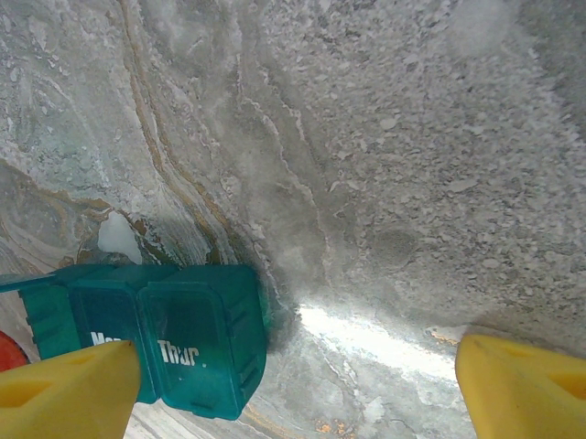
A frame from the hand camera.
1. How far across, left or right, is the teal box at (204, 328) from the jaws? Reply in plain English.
2.5 centimeters to the left to line up with the teal box at (204, 328).
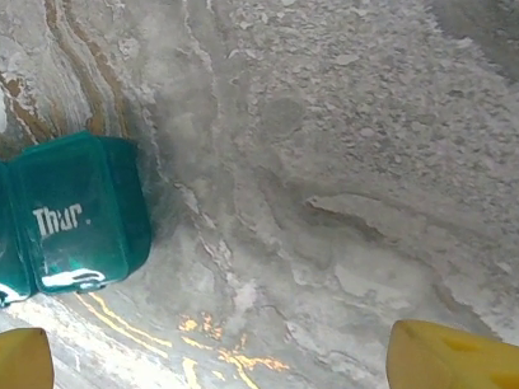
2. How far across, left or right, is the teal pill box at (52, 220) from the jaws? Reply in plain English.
4.3 centimeters to the left to line up with the teal pill box at (52, 220).
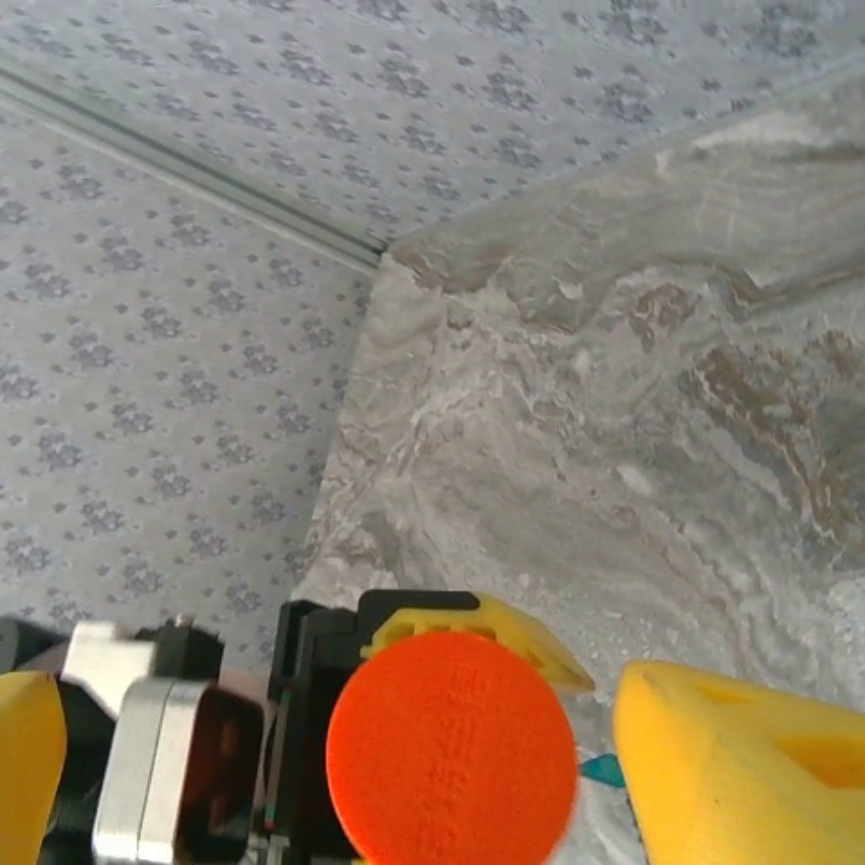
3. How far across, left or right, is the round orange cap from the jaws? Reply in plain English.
2.2 centimeters to the right to line up with the round orange cap.
